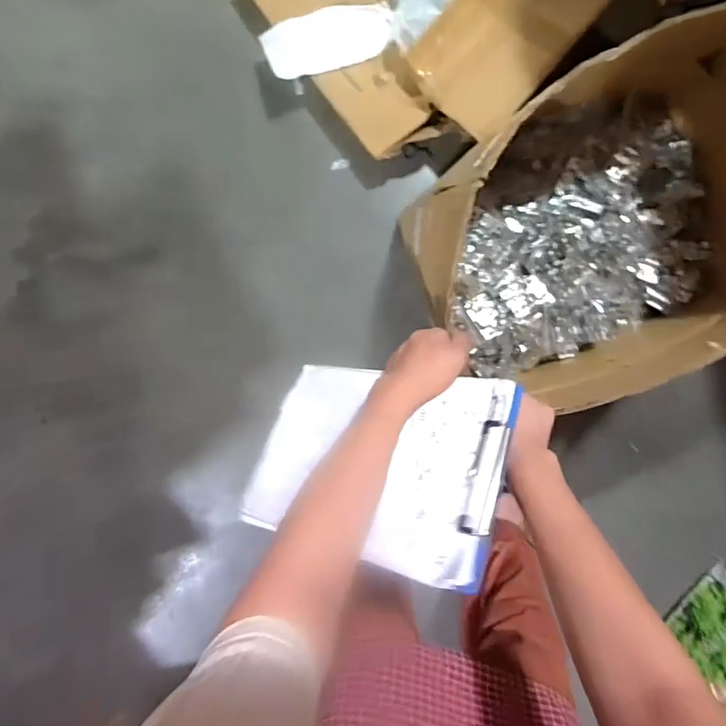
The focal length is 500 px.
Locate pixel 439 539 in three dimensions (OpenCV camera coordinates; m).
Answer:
(0.073, 0.169, 0.474)

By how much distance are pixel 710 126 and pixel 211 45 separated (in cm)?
85.0

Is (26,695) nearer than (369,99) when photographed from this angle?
No

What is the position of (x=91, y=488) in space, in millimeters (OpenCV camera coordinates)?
(-660, 305, 1204)

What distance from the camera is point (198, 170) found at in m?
0.997

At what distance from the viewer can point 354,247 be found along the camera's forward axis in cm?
103.5

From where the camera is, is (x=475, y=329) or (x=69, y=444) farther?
(x=69, y=444)

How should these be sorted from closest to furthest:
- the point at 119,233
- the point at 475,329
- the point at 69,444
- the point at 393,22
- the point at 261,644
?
the point at 261,644 → the point at 475,329 → the point at 393,22 → the point at 119,233 → the point at 69,444

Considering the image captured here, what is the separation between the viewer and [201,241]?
3.422 feet

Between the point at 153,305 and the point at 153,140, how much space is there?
32.9 cm

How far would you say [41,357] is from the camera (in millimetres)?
1089

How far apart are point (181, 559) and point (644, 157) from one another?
1211 millimetres

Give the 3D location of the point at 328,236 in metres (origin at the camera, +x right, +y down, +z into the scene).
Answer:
(-0.071, -0.265, 1.037)

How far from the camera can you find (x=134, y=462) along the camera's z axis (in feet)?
3.863

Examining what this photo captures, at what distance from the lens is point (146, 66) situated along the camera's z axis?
3.038 feet

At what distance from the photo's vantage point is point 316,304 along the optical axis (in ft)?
3.498

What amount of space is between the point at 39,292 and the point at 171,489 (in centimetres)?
51.4

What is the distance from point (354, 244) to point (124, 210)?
1.557ft

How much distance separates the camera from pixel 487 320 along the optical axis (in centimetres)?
81.8

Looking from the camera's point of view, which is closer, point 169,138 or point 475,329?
point 475,329

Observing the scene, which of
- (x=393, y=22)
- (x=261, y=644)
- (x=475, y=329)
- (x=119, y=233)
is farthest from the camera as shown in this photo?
(x=119, y=233)

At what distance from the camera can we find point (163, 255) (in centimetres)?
104.8

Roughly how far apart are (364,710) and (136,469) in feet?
2.848
